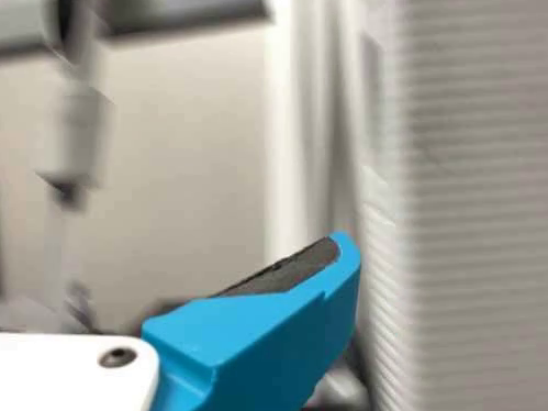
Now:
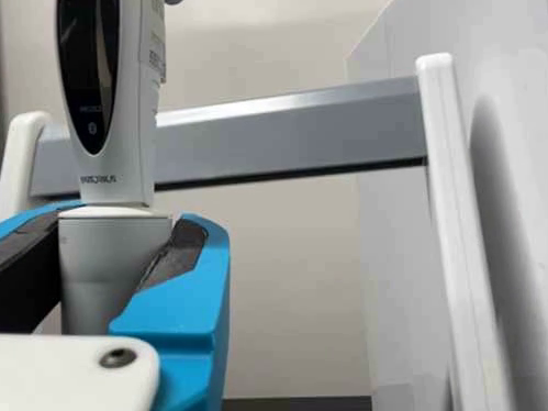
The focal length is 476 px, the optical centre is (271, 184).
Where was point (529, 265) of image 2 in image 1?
[346, 86]
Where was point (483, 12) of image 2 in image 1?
out of view
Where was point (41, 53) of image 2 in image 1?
out of view
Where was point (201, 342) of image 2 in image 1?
on the gripper
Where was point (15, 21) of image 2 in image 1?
out of view
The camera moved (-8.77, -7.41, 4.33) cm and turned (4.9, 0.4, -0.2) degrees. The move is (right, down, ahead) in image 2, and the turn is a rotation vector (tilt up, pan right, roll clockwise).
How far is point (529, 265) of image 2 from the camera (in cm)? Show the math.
Match in image 1: (346, 86)
Lens distortion: small
Without the rotation = (346, 86) rotated by (-4.9, -0.4, 0.2) degrees = (342, 128)
Disparity in x = 342 − 529 = -187 px
Pixels from centre = 342 − 271 = 71 px
Depth = (focal length × move right − pixels from centre × move ahead) / disparity = (476 × (-8.77) − 71 × 4.33) / (-187) = (-4174.52 − 307.43) / (-187) = -4481.95 / (-187) = 24.0 cm
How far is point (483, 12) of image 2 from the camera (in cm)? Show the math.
Match in image 1: out of view, so can't triangulate
Depth by eye ≈ 27.1 cm
